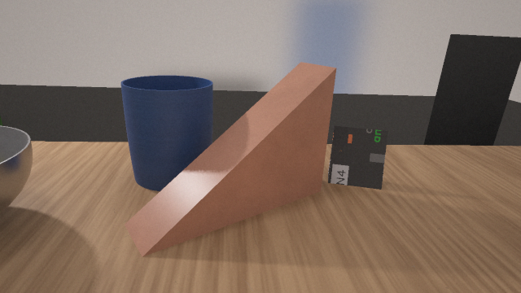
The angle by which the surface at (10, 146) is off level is 77°.
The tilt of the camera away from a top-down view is 69°.
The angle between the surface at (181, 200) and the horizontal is 34°.
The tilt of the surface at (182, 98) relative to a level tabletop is 90°.
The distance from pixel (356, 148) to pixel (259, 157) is 13 cm.
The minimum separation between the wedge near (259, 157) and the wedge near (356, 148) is 2 cm.
